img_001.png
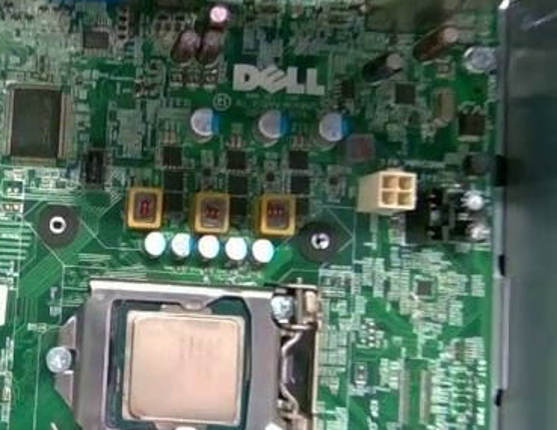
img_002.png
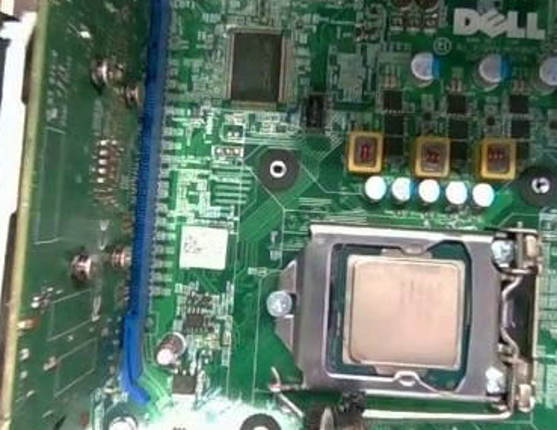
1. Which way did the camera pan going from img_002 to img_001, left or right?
right
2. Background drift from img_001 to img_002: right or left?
right
